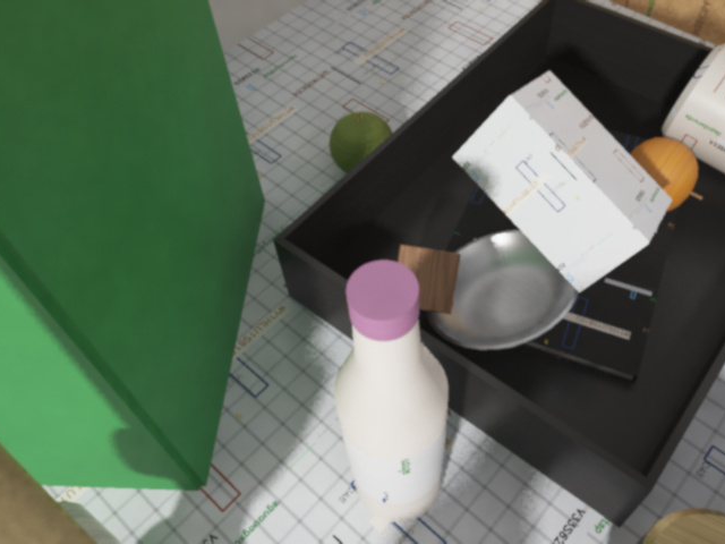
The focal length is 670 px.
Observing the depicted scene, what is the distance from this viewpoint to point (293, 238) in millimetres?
508

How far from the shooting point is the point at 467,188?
610 mm

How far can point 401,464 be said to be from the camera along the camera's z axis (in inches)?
14.06

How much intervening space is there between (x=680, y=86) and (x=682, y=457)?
36.4cm

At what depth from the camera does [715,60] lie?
505mm

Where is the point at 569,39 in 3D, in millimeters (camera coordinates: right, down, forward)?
(213, -240, 682)

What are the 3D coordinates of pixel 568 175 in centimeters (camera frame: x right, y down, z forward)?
(13.1, -6.2, 42.3)

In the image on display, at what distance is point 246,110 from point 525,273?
0.347 m

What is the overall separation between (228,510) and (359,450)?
15.1cm

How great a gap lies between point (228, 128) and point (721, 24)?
787mm

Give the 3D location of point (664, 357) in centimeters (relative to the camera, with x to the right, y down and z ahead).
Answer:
(22.8, 6.5, 49.7)

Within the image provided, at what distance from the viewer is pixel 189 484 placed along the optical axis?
1.503ft

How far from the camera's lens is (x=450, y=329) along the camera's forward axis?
0.497 meters

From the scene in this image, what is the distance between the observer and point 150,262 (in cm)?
37.1

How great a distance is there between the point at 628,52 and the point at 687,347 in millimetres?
309

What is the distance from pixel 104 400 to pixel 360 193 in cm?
27.3

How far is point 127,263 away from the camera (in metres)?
0.344

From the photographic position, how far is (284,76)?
0.726m
